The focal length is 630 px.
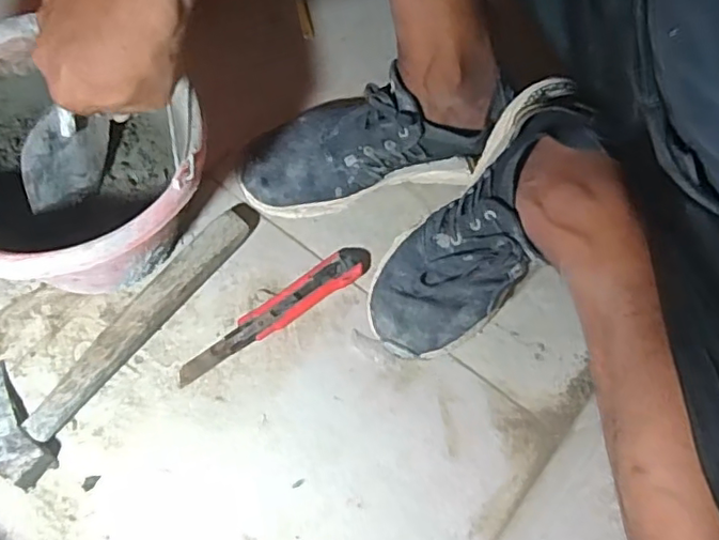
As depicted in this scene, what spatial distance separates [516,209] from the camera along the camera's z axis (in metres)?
0.503

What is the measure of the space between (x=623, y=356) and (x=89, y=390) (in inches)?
17.11

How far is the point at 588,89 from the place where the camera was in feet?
1.655

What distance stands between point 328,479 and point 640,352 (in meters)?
0.282

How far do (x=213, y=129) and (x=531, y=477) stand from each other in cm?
47.0

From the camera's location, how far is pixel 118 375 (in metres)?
0.567

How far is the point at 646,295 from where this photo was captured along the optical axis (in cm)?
42.3

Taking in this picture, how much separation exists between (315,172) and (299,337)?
0.526 feet

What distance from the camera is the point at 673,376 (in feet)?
1.231

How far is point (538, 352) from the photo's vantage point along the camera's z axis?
0.604 metres

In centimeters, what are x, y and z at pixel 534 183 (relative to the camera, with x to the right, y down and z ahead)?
(13.6, -6.7, 50.2)

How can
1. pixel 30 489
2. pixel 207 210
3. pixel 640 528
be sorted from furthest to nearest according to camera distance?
pixel 207 210
pixel 30 489
pixel 640 528

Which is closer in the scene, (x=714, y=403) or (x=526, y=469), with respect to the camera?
(x=714, y=403)

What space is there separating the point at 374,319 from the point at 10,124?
38.5 centimetres

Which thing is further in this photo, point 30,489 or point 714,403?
point 30,489

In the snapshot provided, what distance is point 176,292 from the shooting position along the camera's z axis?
0.577 m

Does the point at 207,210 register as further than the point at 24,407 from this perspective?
Yes

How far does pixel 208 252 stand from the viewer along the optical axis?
0.591 metres

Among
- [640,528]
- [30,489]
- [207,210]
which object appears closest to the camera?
[640,528]

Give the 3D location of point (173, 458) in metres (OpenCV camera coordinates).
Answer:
(-0.165, 0.167, 0.541)

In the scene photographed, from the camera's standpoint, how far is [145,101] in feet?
1.279

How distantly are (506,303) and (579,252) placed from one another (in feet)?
0.513

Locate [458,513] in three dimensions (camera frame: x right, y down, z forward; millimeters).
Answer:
(85, 210, 541)
